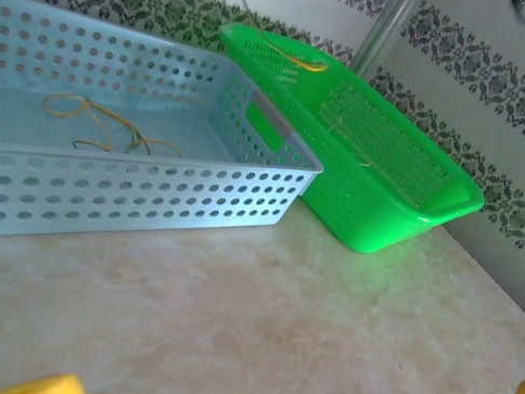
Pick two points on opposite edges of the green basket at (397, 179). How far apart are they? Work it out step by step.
True span: about 33.5 cm
Opposite edges: (221, 34), (427, 229)
Span in the image = sqrt((427 - 221)^2 + (229 - 34)^2) = 284 px
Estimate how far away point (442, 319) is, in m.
0.49
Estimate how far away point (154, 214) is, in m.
0.34
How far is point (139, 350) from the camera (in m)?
0.28
